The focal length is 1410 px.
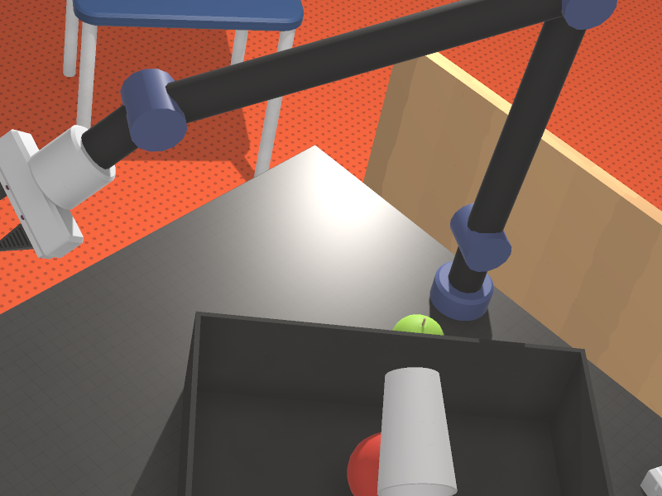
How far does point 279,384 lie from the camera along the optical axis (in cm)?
146.4

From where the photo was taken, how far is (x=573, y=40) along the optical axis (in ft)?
4.427

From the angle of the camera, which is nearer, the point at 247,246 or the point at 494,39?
the point at 247,246

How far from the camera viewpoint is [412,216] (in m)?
1.934

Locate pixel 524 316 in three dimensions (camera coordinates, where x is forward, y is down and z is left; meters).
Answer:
(1.632, 0.079, -0.224)

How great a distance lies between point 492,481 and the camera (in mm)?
1451

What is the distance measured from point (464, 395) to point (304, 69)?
1.338 feet

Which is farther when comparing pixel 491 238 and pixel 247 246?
pixel 247 246

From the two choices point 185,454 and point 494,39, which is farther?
point 494,39

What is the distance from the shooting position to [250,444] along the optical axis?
1.431 m

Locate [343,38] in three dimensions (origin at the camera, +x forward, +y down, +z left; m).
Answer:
(1.301, -0.194, -0.012)

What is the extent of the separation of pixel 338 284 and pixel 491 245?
192 mm

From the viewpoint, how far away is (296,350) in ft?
4.679

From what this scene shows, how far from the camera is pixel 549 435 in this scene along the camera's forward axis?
1.508 meters

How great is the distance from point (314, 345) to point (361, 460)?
132 mm

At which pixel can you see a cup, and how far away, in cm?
(414, 436), 129.2 cm

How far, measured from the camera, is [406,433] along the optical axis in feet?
4.249

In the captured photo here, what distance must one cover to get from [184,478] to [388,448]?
18.9cm
